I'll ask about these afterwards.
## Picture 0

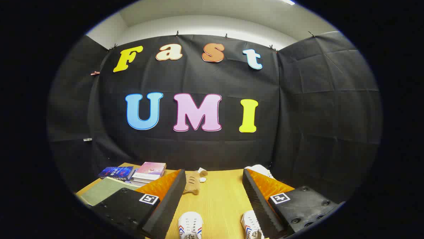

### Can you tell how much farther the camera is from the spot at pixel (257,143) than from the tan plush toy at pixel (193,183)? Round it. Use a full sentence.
Seen from the camera, the spot at pixel (257,143) lies further off than the tan plush toy at pixel (193,183) by about 16 in.

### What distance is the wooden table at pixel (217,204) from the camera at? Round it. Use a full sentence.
The wooden table at pixel (217,204) appears at a camera distance of 15 in.

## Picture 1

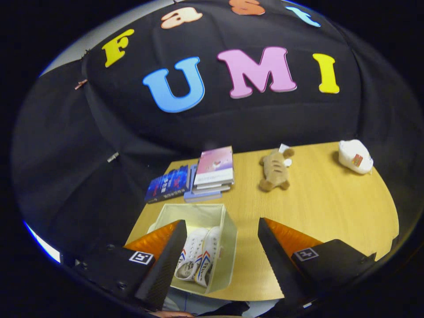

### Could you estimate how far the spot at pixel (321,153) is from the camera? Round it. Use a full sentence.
In camera coordinates, the spot at pixel (321,153) has a depth of 24 in.

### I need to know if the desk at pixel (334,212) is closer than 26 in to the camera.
Yes.

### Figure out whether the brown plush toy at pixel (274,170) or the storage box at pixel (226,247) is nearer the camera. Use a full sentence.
Between the brown plush toy at pixel (274,170) and the storage box at pixel (226,247), the nearer to the camera turns out to be the storage box.

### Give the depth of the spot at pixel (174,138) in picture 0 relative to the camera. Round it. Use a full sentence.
The z-distance from the camera to the spot at pixel (174,138) in picture 0 is 33 in.

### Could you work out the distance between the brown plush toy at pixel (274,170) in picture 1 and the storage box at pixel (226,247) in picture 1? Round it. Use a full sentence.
The direct distance between the brown plush toy at pixel (274,170) in picture 1 and the storage box at pixel (226,247) in picture 1 works out to 15 in.

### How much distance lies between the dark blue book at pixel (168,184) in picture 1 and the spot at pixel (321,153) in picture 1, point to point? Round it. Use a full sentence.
The estimated distance from the spot at pixel (321,153) in picture 1 to the dark blue book at pixel (168,184) in picture 1 is 32 in.

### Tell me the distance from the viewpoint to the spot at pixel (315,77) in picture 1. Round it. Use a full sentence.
Measured from the camera, the spot at pixel (315,77) in picture 1 is 19 in away.

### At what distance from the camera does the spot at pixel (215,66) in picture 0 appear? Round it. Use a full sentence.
The camera sees the spot at pixel (215,66) in picture 0 at a depth of 35 in.

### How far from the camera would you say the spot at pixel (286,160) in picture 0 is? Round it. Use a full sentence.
From the lens, the spot at pixel (286,160) in picture 0 is about 32 in away.

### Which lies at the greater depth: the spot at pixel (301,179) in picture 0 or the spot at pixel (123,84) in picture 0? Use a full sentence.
Of the spot at pixel (301,179) in picture 0 and the spot at pixel (123,84) in picture 0, the one sitting further away is the spot at pixel (123,84) in picture 0.

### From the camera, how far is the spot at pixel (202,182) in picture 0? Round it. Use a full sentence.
The z-distance from the camera to the spot at pixel (202,182) in picture 0 is 24 in.

